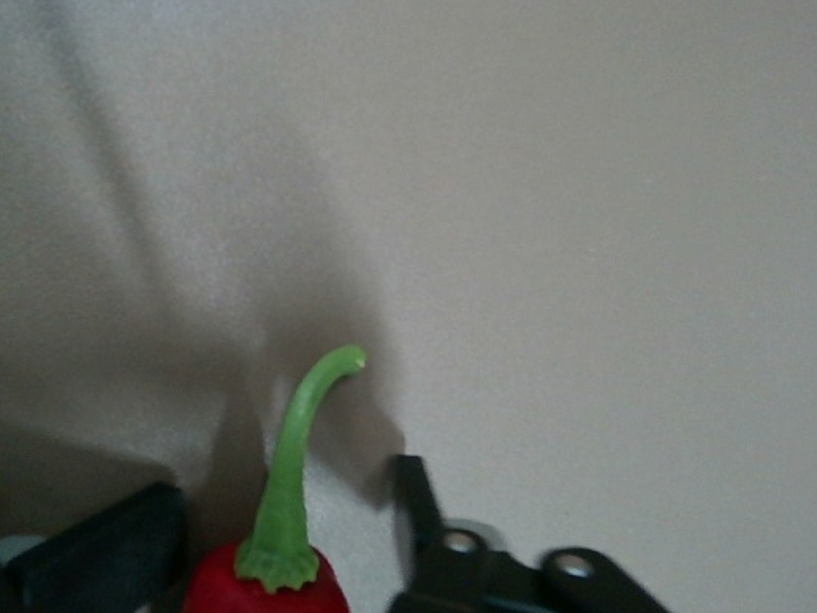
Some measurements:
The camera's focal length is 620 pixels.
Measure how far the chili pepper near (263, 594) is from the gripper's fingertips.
Approximately 1.7 in.
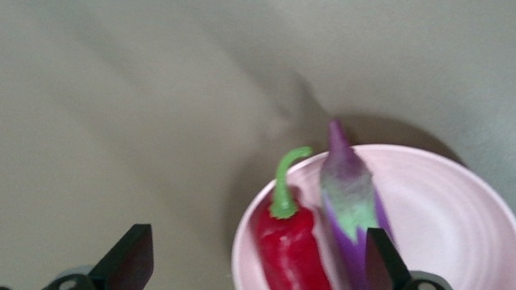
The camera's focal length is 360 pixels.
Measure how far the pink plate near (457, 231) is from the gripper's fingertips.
Approximately 6.4 in.
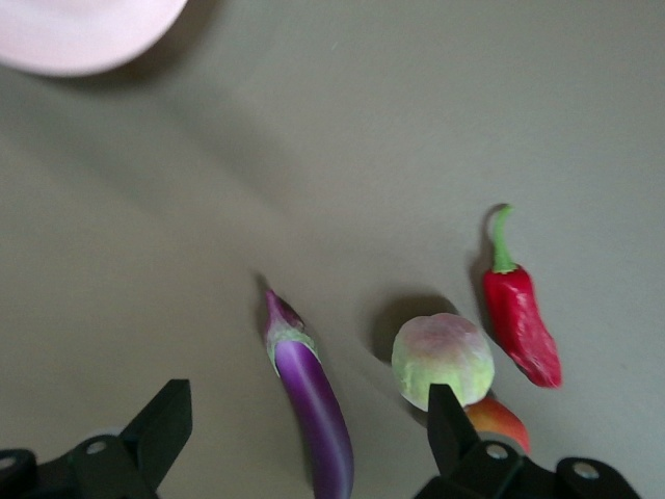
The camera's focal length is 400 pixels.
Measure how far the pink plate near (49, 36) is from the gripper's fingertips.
Approximately 10.8 in.
